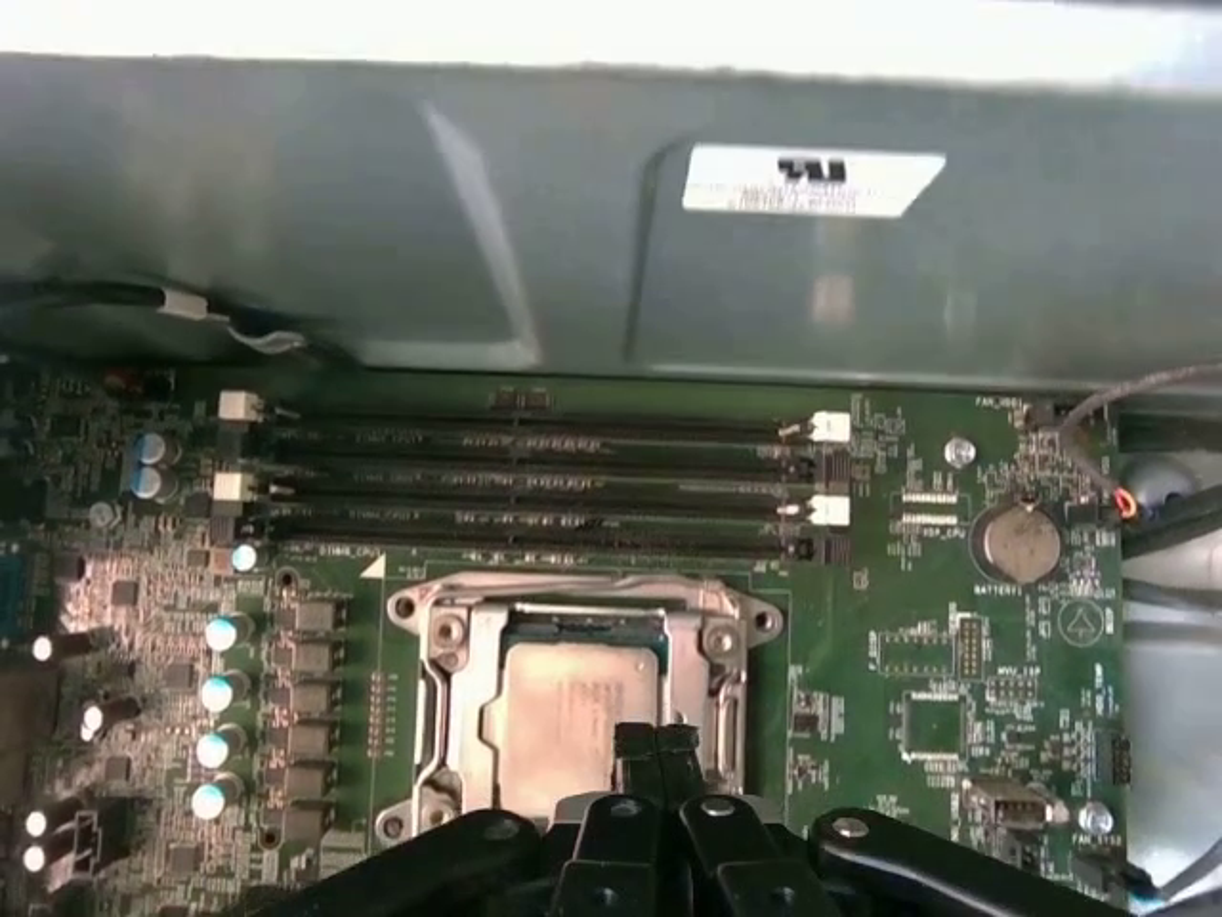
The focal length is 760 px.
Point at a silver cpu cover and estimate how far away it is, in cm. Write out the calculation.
Pixel: (537, 660)
Opposite edges: (420, 702), (743, 706)
Span in pixels = sqrt((743 - 420)**2 + (706 - 702)**2) = 323 px
Actual span ~ 8.2 cm
Depth = focal length * actual span / span in pixels = 760 * 8.2 / 323 = 19.3 cm
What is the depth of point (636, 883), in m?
0.087
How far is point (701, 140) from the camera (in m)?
0.087
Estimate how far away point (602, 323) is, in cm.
16.1
